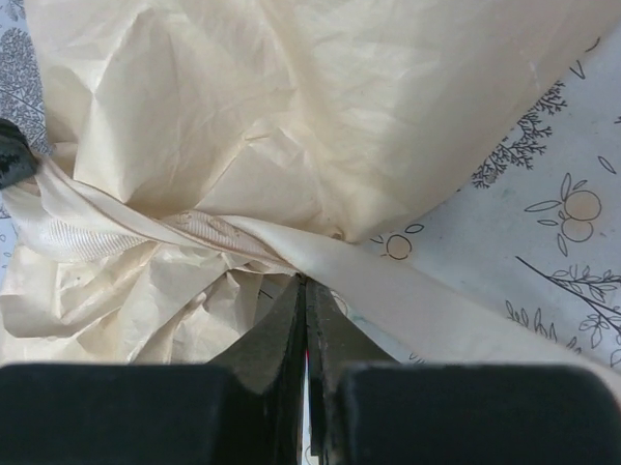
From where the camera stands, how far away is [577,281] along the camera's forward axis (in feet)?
0.462

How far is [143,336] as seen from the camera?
0.141 meters

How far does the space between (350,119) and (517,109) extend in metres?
0.042

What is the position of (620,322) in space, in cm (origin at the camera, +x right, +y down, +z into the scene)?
(9.5, 2.7, 13.6)

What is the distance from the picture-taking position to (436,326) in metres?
0.149

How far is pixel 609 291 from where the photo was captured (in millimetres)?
137

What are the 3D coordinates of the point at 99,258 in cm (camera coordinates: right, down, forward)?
(-6.7, 0.8, 14.0)

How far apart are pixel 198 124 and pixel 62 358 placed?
88mm

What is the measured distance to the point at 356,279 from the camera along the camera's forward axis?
0.143 meters

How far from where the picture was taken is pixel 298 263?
13.9 cm

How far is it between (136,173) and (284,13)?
0.060 metres

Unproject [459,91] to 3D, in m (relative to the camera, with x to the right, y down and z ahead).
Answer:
(0.034, -0.032, 0.103)

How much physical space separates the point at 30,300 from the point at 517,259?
0.529 feet

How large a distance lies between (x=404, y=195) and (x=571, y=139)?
0.061 meters

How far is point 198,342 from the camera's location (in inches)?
5.79

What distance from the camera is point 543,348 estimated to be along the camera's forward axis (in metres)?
0.143

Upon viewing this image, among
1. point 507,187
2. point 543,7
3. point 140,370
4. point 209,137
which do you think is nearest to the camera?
point 140,370

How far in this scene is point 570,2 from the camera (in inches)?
3.66

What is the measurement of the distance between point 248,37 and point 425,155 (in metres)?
0.054

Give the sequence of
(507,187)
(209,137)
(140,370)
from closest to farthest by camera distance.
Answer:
(140,370)
(209,137)
(507,187)

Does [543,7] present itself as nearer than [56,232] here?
Yes

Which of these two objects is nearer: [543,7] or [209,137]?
[543,7]

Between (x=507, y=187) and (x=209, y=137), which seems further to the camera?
(x=507, y=187)
